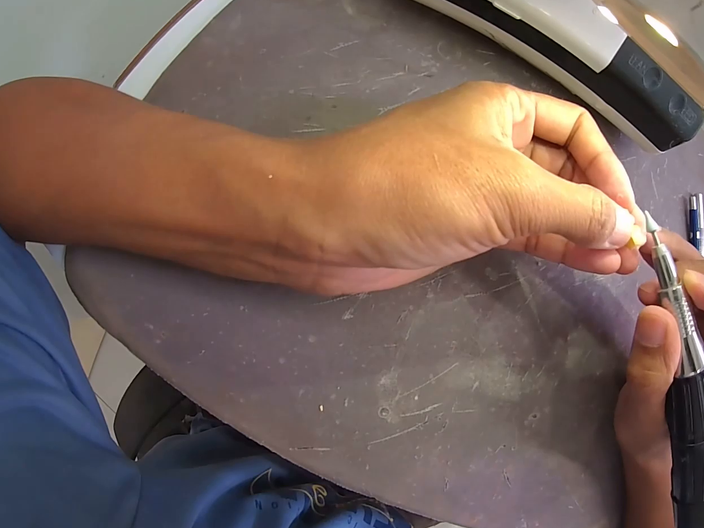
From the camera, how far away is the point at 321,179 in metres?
0.09

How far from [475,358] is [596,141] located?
113 mm

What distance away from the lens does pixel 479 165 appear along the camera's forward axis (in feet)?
0.27

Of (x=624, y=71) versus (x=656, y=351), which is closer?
(x=656, y=351)

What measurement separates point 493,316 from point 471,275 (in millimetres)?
24

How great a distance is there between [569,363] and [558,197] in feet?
0.41

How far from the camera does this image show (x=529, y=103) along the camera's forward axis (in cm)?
10.8

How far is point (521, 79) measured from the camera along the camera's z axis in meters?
0.16

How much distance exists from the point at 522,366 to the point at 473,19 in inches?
7.23

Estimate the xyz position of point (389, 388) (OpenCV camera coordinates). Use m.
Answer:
(0.016, 0.057, 0.154)

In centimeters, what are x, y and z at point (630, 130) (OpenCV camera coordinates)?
(15.5, -7.9, 14.0)

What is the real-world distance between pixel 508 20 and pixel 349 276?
143mm

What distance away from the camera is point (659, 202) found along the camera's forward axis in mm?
167

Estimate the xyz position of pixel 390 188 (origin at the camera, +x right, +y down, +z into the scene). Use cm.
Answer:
(0.9, -1.8, 8.3)

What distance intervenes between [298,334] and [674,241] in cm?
17.1

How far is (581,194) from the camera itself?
85 millimetres

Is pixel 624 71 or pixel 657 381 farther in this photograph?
pixel 624 71

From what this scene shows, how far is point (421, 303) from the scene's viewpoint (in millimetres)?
155

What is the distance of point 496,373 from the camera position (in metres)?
0.16

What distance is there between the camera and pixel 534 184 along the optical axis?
0.267 feet
